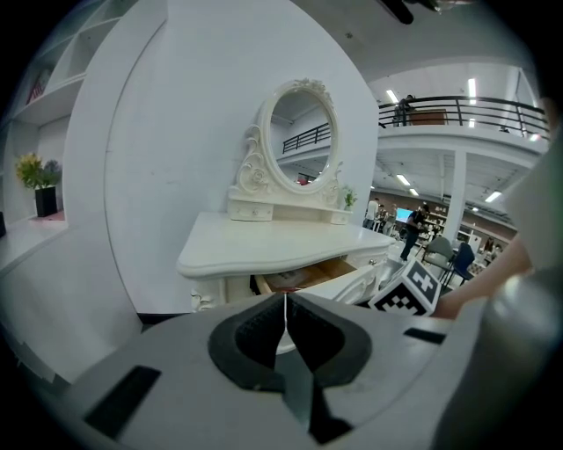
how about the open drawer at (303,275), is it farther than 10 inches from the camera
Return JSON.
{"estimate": true}
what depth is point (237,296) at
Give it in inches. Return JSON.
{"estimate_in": 11.9}
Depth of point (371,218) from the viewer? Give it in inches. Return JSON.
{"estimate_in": 206.5}
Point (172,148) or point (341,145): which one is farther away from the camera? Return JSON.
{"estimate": "point (341,145)"}
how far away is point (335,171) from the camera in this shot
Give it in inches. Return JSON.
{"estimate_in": 32.1}
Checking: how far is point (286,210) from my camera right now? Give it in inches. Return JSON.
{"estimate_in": 26.4}
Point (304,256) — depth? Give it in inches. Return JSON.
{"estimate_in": 11.8}
